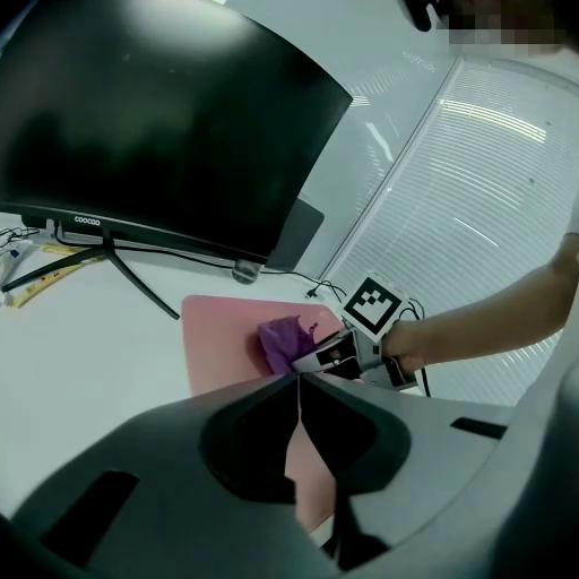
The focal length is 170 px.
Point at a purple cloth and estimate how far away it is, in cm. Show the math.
Position in the image: (282, 342)
Opposite edges: (262, 352), (314, 334)
Apparent size = √((314 − 262)² + (352 − 334)²) = 55 px
Real size ≈ 8.9 cm
Distance from the camera = focal length × real size ÷ apparent size = 170 × 8.9 ÷ 55 = 27.5 cm
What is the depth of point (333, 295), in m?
0.718
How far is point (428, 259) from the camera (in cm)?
51.3
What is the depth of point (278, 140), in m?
0.210
